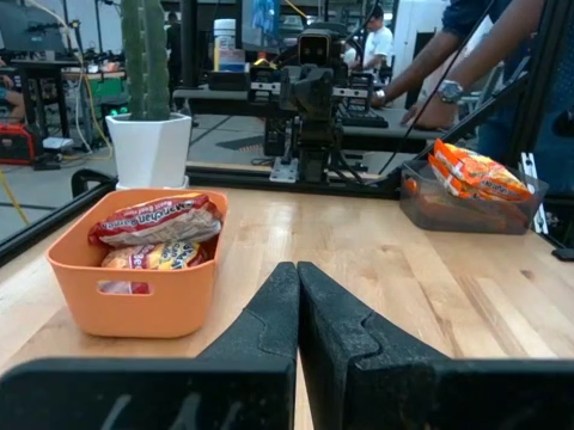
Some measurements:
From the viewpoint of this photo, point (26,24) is 4137 mm away.
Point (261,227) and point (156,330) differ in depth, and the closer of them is point (156,330).
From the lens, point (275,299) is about 81 mm away.
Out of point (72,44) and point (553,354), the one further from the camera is point (72,44).
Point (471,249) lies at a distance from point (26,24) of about 5252 mm.
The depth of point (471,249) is 570 mm.
